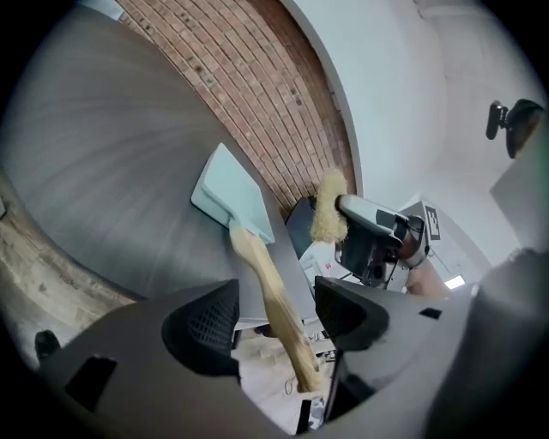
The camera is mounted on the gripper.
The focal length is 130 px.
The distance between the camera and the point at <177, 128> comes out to 0.178m.
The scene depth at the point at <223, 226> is 0.183m.
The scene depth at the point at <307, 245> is 1.156m.
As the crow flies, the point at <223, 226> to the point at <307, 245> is 1.066m.
